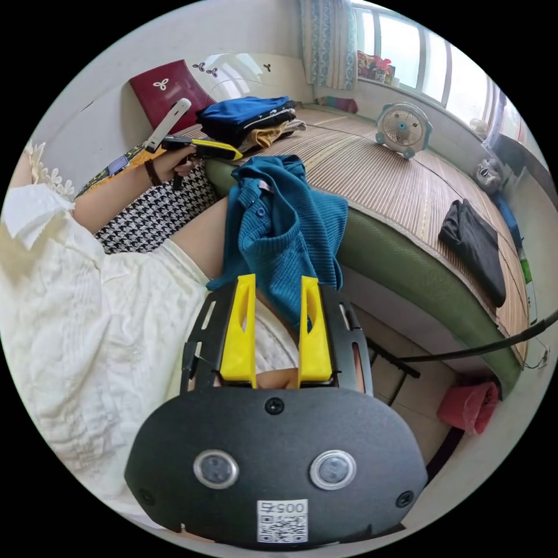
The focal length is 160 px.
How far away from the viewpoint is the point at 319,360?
6.5 centimetres

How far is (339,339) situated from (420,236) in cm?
41.9

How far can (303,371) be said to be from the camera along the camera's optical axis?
6.1cm

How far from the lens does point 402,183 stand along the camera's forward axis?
0.402 metres

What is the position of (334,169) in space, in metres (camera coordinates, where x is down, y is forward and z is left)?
(-0.350, 0.427, -0.168)

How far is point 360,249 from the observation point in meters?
0.377

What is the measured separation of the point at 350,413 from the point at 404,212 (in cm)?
48.7

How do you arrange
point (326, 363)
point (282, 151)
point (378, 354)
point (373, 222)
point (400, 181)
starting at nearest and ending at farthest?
point (326, 363) < point (373, 222) < point (400, 181) < point (282, 151) < point (378, 354)

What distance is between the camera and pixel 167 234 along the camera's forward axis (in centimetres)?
50.7

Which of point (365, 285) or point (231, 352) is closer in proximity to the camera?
point (231, 352)

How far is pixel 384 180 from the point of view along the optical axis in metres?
0.407

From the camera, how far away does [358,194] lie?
0.375 meters

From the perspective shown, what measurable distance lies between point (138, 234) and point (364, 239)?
2.216ft

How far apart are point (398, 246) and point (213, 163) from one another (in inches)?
26.01

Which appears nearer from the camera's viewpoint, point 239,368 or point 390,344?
point 239,368

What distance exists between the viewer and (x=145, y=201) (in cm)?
37.3

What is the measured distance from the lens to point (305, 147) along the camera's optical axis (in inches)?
19.47

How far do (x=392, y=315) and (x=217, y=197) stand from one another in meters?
0.847

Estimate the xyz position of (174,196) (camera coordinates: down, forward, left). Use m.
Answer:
(-0.296, 0.452, 0.370)

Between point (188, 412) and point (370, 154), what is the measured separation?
814 mm

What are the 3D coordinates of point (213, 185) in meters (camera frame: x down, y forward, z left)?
(-0.377, 0.550, 0.264)

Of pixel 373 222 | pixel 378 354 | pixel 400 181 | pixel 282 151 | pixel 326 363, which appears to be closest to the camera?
pixel 326 363

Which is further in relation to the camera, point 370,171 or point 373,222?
point 370,171
